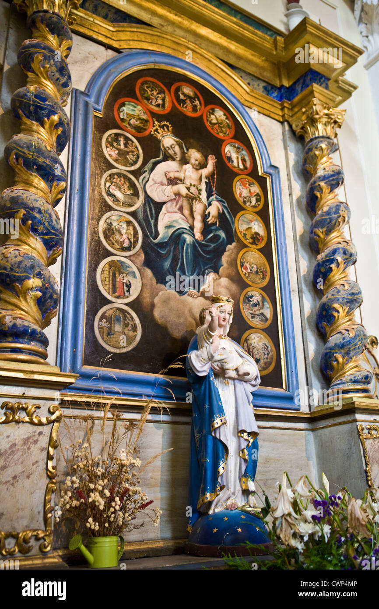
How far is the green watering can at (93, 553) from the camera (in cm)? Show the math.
Endpoints: (68, 547), (124, 548)
Actual size ≈ 31.5 cm
Apparent size = √((124 - 68)² + (548 - 547)²) = 56 px
Focal length ≈ 550 px
Depth = focal length · actual size / apparent size = 550 · 31.5 / 56 = 309.4 cm
